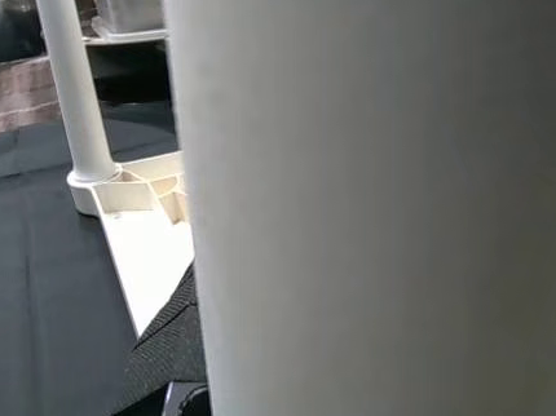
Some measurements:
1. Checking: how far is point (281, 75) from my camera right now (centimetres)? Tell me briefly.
Approximately 4 centimetres.
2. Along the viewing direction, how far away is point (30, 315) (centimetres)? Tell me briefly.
42 centimetres from the camera.
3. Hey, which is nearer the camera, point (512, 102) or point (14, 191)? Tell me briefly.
Point (512, 102), I think.
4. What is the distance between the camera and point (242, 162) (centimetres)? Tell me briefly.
Estimated at 5 centimetres.
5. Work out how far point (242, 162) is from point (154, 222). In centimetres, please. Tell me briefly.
I'd say 45 centimetres.
